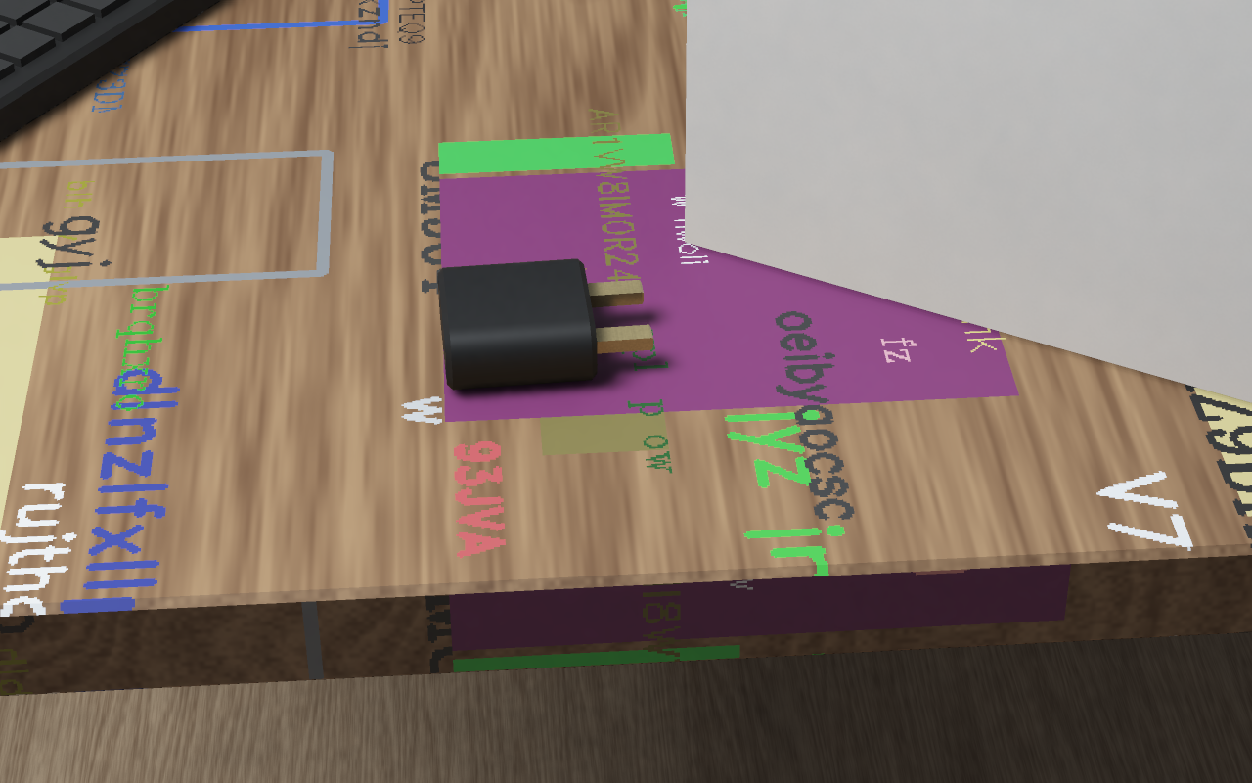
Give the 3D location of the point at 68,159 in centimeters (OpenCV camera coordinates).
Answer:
(-17.0, -7.1, 80.0)

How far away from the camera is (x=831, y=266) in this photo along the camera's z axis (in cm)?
73.7

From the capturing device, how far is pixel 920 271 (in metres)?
0.72

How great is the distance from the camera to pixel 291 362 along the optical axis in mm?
712

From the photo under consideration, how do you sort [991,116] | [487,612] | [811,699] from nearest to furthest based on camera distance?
[487,612], [991,116], [811,699]

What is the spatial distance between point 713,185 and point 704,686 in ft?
3.19

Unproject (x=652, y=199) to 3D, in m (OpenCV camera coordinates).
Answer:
(0.008, -0.057, 0.779)

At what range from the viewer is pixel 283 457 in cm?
67.8

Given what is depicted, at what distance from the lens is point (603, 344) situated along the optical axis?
0.70m

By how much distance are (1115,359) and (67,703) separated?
1.10m

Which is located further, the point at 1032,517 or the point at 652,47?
the point at 652,47

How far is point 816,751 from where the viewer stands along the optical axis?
1635 millimetres

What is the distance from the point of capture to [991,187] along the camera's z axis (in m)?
0.70

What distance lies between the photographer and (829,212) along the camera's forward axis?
2.387 ft

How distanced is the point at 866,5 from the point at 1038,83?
5.0 centimetres

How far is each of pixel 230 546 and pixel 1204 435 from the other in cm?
25.3

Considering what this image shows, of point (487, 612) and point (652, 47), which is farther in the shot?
point (652, 47)
